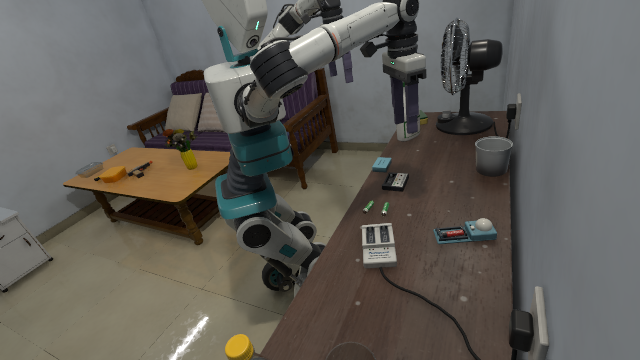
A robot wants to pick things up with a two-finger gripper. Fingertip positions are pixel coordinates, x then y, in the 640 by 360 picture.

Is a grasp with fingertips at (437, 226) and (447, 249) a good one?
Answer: No

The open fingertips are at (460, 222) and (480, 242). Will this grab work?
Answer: Yes

